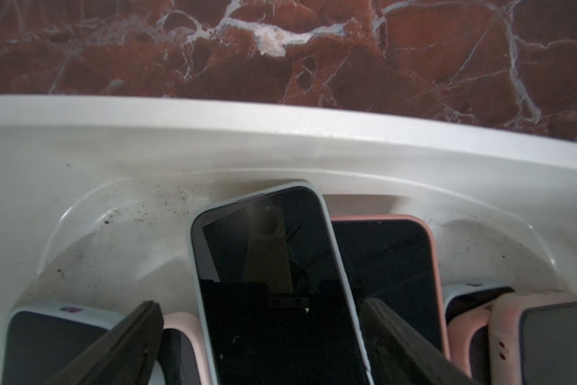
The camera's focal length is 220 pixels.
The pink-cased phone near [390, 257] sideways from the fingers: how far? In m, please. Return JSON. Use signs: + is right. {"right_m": 0.069}
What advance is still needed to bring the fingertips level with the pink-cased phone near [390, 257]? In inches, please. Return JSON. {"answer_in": 1.0}
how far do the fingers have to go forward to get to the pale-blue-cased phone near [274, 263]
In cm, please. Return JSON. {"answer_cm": 2.1}
